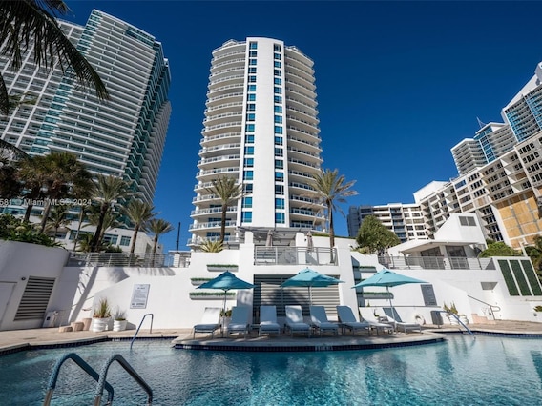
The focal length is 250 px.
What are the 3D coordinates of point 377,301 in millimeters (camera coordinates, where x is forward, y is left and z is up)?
(14516, -6275, -5802)

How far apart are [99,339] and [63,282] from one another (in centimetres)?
654

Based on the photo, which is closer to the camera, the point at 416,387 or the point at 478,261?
the point at 416,387

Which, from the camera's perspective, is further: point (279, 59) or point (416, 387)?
point (279, 59)

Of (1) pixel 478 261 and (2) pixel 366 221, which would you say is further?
(2) pixel 366 221

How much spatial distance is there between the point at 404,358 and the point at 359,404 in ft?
13.4

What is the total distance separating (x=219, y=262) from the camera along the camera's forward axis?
1542 centimetres

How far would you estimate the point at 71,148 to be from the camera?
65.3m

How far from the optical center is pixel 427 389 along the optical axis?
5503mm

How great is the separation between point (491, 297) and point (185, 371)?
1962 centimetres

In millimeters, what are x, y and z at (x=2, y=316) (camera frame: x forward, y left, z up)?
(12104, 12867, -5454)

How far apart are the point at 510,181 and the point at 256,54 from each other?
5713 cm

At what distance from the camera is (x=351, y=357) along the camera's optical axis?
806 centimetres

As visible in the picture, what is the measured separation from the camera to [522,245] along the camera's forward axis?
44.1 m

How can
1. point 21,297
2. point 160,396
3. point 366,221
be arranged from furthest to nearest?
1. point 366,221
2. point 21,297
3. point 160,396

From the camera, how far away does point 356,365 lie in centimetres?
726

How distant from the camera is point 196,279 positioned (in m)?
14.5

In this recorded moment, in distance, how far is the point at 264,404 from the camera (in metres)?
4.89

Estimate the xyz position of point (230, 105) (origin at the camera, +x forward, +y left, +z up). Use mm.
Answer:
(47173, 7664, 18603)

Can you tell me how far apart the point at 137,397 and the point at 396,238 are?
123 ft

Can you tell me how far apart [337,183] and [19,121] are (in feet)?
275

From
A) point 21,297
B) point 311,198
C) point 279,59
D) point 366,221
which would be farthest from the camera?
point 279,59

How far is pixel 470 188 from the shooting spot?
194 feet
